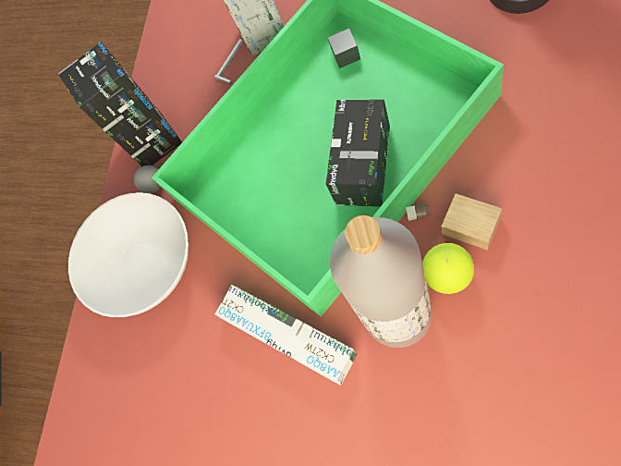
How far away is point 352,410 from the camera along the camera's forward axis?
805 millimetres

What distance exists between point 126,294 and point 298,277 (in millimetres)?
257

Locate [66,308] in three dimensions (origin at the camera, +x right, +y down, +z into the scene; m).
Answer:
(-0.666, 0.206, 1.729)

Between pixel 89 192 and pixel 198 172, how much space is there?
0.995 meters

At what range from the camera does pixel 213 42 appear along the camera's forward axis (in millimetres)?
1056

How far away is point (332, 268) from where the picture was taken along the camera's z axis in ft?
2.043

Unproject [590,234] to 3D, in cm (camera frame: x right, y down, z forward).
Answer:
(35.1, 0.2, 81.5)

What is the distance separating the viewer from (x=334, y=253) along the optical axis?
0.616 metres

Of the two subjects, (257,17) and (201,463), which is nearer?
(201,463)

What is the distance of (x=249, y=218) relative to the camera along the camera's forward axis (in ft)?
3.037

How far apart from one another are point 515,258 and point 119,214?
56.1 cm

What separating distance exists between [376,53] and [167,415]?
0.607m

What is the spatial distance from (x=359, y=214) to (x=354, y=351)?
0.195 m

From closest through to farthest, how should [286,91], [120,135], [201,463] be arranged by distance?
[201,463]
[120,135]
[286,91]

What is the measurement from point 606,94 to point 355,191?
1.195ft

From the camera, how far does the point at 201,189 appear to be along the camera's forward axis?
3.153 ft

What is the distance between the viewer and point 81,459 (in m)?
0.860

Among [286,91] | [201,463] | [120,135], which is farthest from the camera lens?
[286,91]

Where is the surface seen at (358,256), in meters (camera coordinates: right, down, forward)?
(0.042, 0.021, 0.569)

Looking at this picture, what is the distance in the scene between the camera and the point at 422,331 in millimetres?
791

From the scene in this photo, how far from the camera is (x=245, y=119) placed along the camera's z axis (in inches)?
38.83
